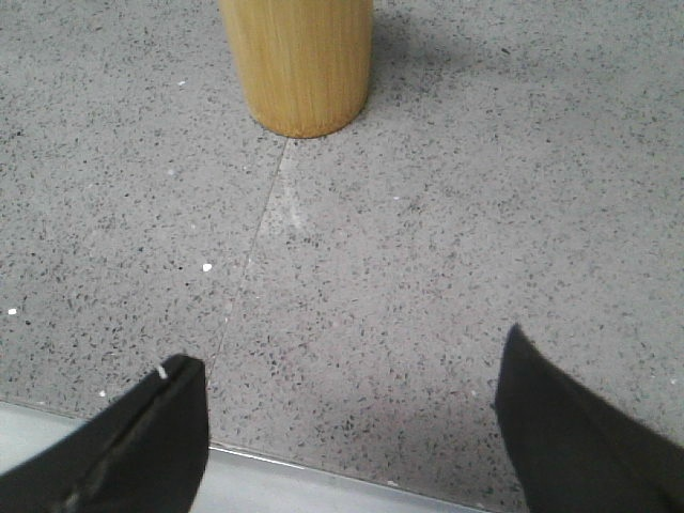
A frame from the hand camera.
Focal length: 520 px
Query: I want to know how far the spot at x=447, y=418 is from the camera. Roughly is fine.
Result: 25 cm.
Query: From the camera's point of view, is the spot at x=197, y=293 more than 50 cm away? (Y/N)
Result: N
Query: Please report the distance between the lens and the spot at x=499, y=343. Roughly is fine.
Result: 26 cm, roughly.
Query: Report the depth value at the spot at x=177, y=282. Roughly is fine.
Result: Looks like 28 cm.
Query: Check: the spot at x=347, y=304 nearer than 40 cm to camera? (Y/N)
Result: Y
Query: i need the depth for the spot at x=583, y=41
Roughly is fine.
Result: The camera is 35 cm from the spot at x=583, y=41.
